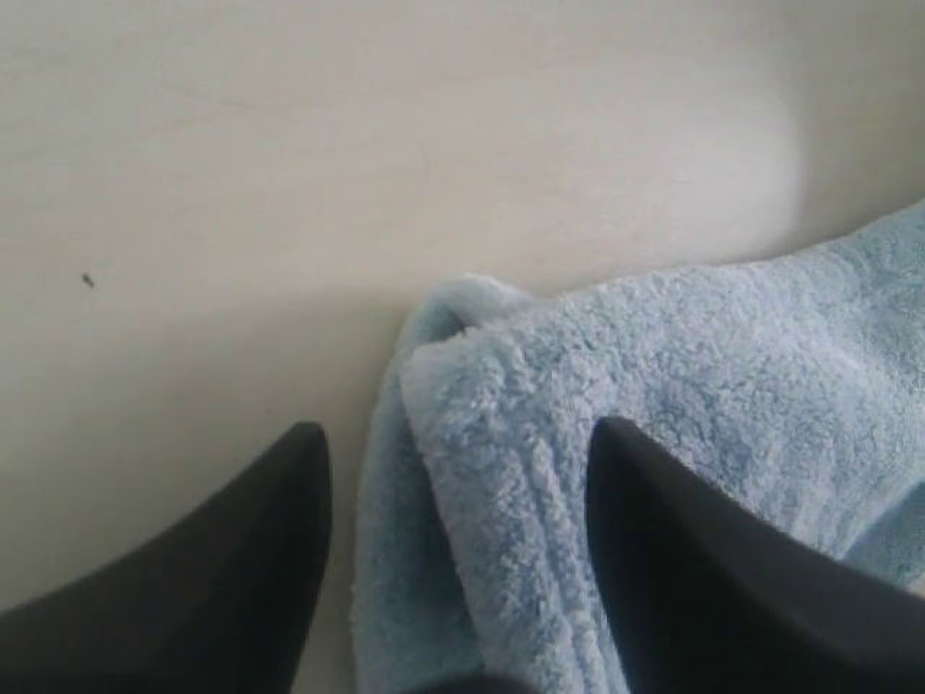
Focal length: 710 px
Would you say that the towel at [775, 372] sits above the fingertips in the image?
yep
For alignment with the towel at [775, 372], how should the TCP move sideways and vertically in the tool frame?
66 mm to the right / 6 mm up
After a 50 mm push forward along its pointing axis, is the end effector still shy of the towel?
nope
